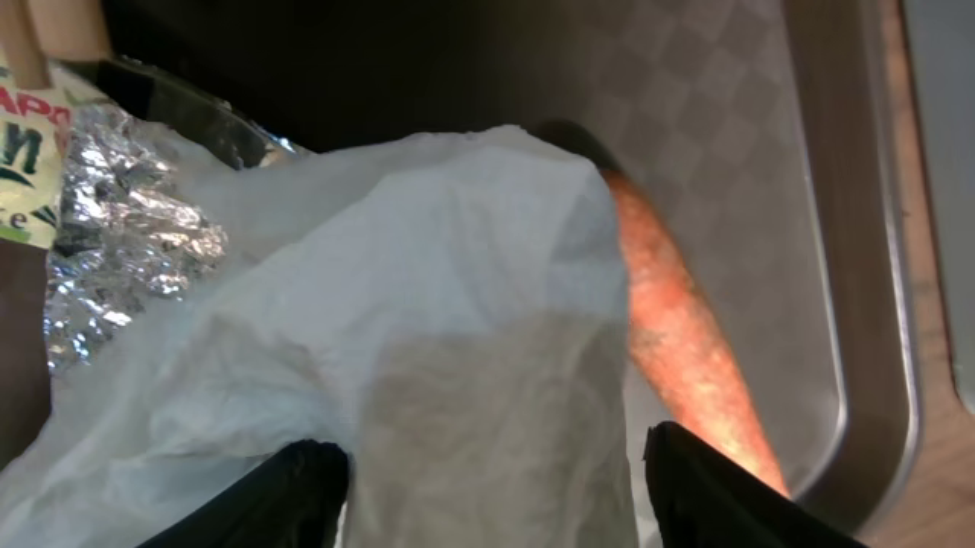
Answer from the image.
(1) Tell me which way, left or right, the TCP should go for the carrot near 681,355.
Solution: right
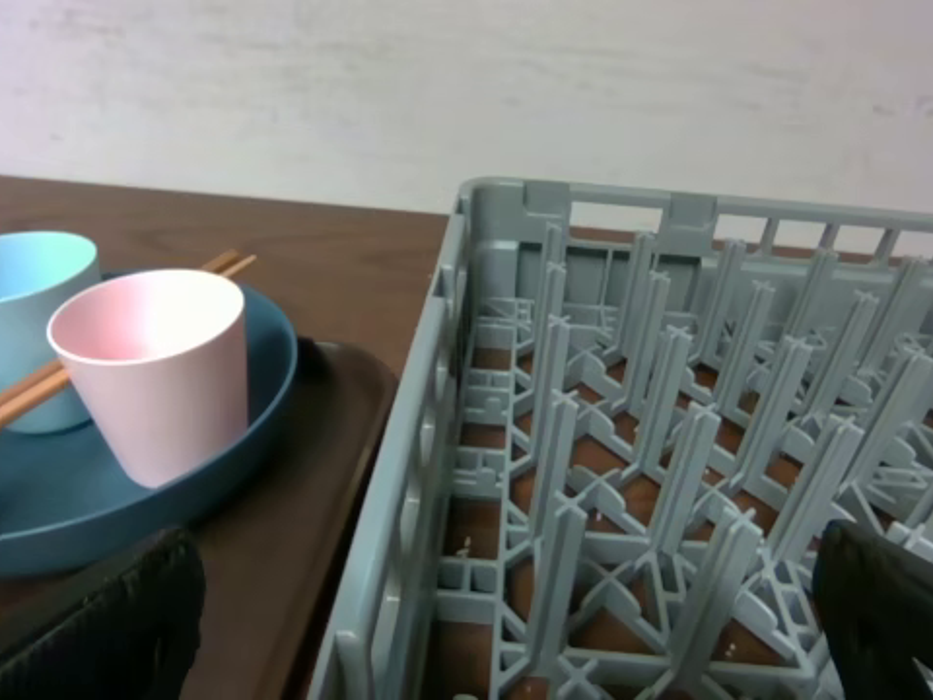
(2) Tell me which way, left or right, the TCP should go for the dark-blue plate near 30,508.
Solution: left
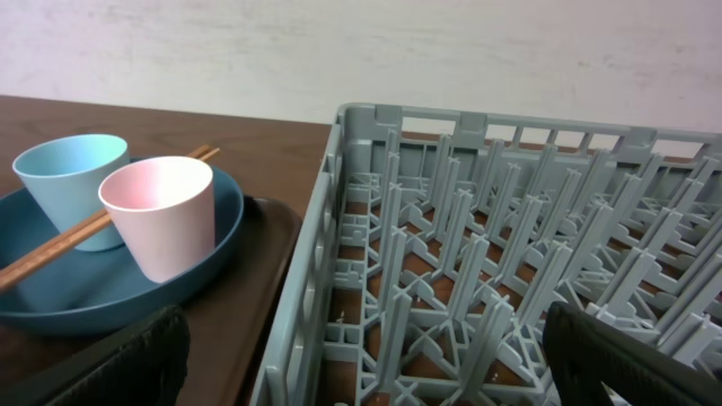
(3) Tell me which way, left or right, the TCP should go for the light-blue cup near 79,173.
Solution: left
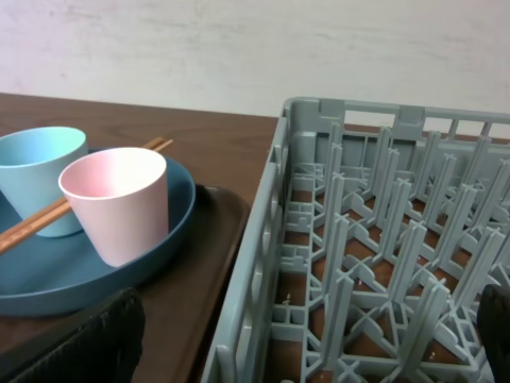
(4) Tell me which way, left or right, the TCP should go for the light-blue cup near 28,182.
Solution: left
